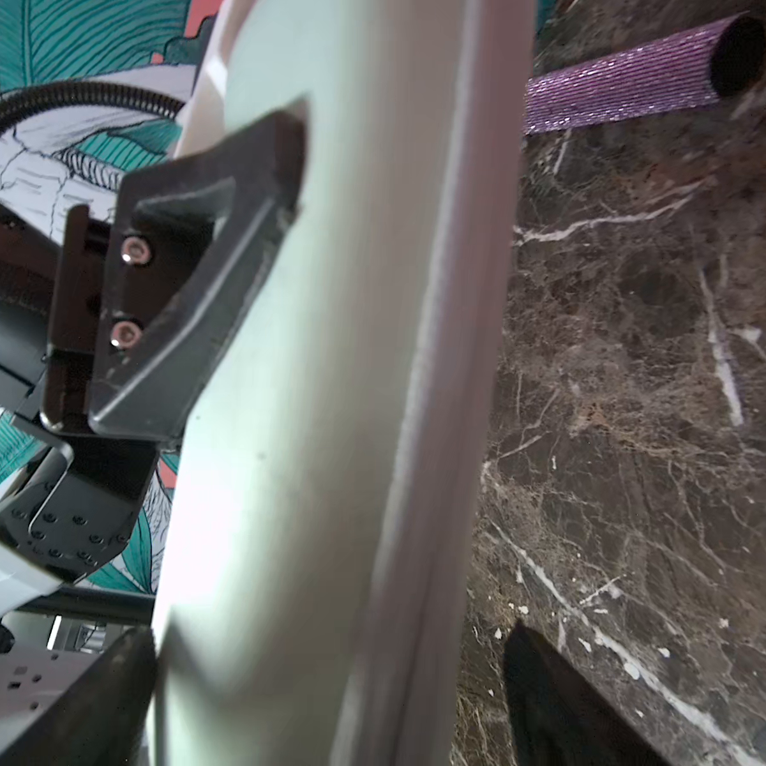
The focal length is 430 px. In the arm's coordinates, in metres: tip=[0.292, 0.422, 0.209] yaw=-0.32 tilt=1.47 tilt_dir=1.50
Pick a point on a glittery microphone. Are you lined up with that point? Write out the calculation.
Glittery microphone: at (701, 65)
Going straight down, the gripper lands at: (350, 642)
Error right in the image ~ 0.136 m
Error up in the image ~ 0.245 m
Image right, in the arm's axes = (cos(yaw), sin(yaw)) = (cos(-0.32), sin(-0.32)) = (0.949, -0.315)
Image up, in the arm's axes = (-sin(yaw), cos(yaw)) = (0.315, 0.949)
Move = error right * image right + error up * image up = 0.136 * (0.949, -0.315) + 0.245 * (0.315, 0.949) = (0.206, 0.190) m
Goal = tip + move = (0.292, 0.422) + (0.206, 0.190) = (0.498, 0.612) m
Length of the move = sqrt(0.206**2 + 0.190**2) = 0.280 m
Lined up (within 0.02 m)? 0.280 >= 0.02, so no
